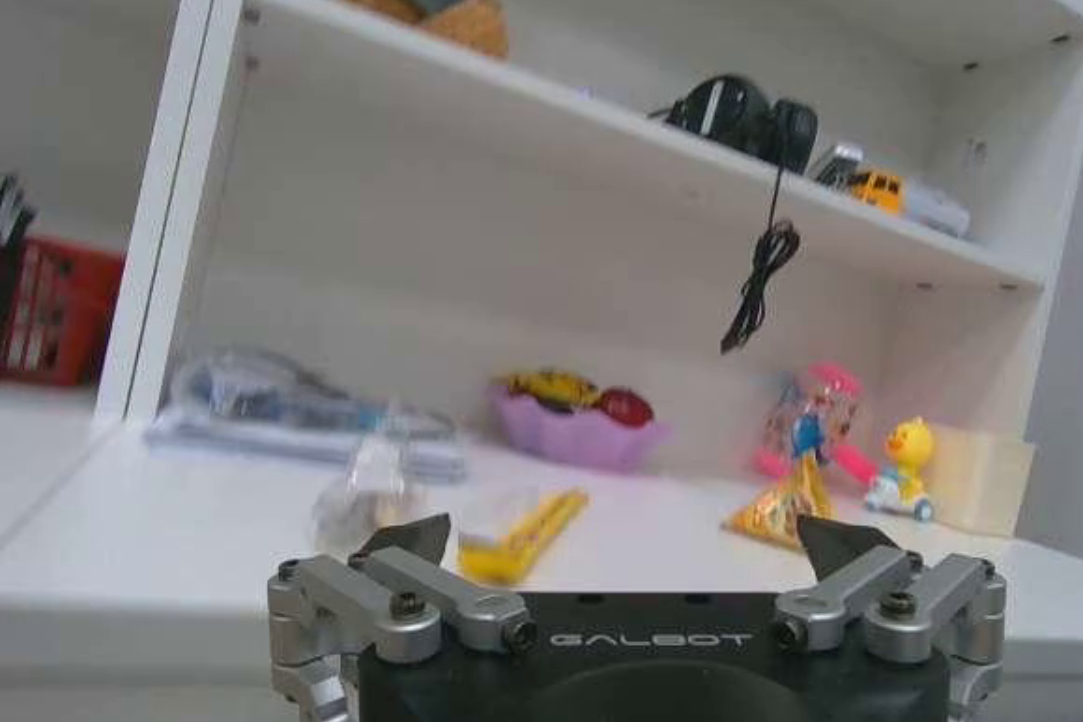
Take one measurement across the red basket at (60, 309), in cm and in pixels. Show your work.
Physical size ≈ 11.0 cm
Endpoints: (45, 381), (75, 246)
Apparent size = √((75 - 45)² + (381 - 246)²) = 138 px
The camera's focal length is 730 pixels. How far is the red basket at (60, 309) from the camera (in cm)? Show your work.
Distance = focal length × physical size / apparent size = 730 × 11.0 / 138 = 58.2 cm
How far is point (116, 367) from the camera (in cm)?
52.2
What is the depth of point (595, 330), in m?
0.940
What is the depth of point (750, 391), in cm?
105.3
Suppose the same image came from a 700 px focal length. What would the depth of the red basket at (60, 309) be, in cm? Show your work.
Distance = focal length × physical size / apparent size = 700 × 11.0 / 138 = 55.8 cm
